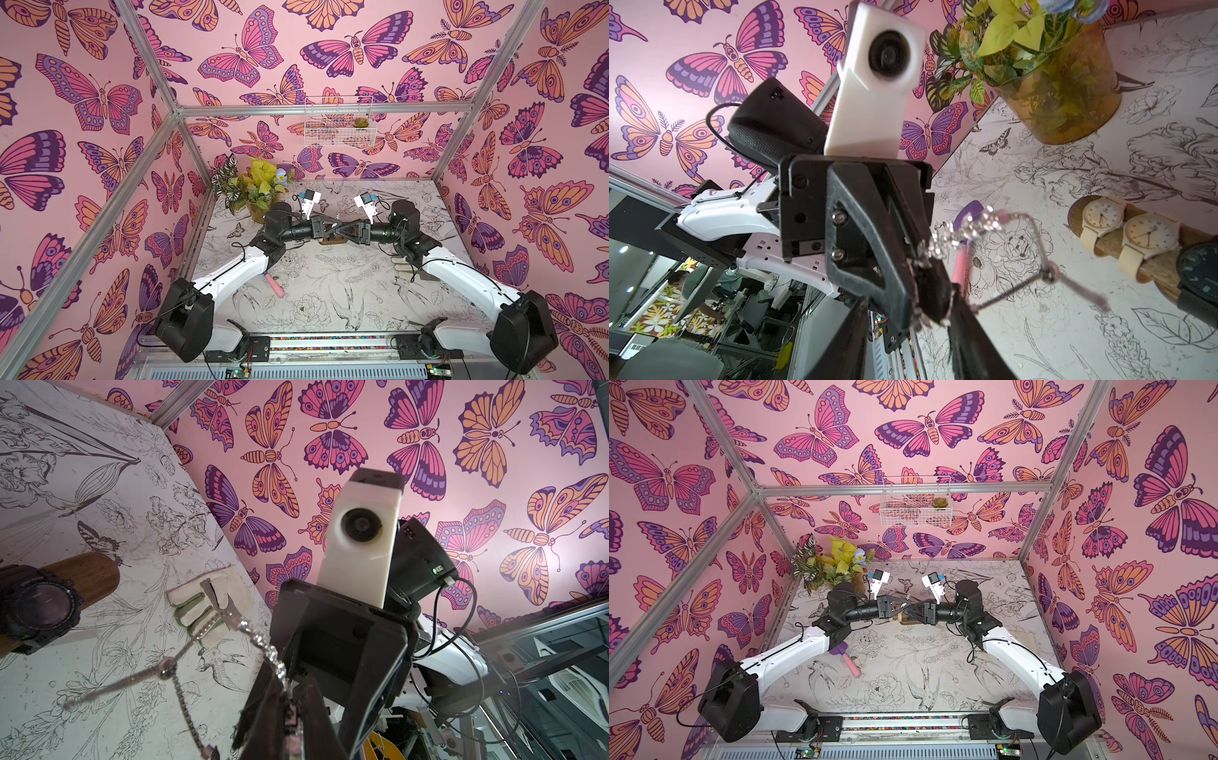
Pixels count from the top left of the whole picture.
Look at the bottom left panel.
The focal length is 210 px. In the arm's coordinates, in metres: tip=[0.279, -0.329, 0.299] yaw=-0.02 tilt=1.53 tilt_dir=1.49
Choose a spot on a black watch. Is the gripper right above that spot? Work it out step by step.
Black watch: pixel (42, 607)
Where the gripper would land: (251, 704)
Error right in the image: about -0.095 m
Error up in the image: about 0.081 m
Image right, in the arm's axes = (cos(yaw), sin(yaw)) = (cos(-0.02), sin(-0.02)) = (1.000, -0.020)
Image up, in the arm's axes = (-sin(yaw), cos(yaw)) = (0.020, 1.000)
Move = error right * image right + error up * image up = -0.095 * (1.000, -0.020) + 0.081 * (0.020, 1.000) = (-0.093, 0.083) m
Target = tip + move = (0.279, -0.329) + (-0.093, 0.083) = (0.186, -0.246) m
Length of the move = sqrt((-0.093)^2 + 0.083^2) = 0.125 m
Lined up (within 0.02 m)? 0.125 >= 0.02, so no
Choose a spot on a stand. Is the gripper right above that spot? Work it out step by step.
Stand: pixel (85, 574)
Where the gripper would land: (251, 704)
Error right in the image: about -0.097 m
Error up in the image: about 0.131 m
Image right, in the arm's axes = (cos(yaw), sin(yaw)) = (cos(-0.02), sin(-0.02)) = (1.000, -0.020)
Image up, in the arm's axes = (-sin(yaw), cos(yaw)) = (0.020, 1.000)
Move = error right * image right + error up * image up = -0.097 * (1.000, -0.020) + 0.131 * (0.020, 1.000) = (-0.094, 0.133) m
Target = tip + move = (0.279, -0.329) + (-0.094, 0.133) = (0.185, -0.196) m
Length of the move = sqrt((-0.094)^2 + 0.133^2) = 0.163 m
Lined up (within 0.02 m)? 0.163 >= 0.02, so no
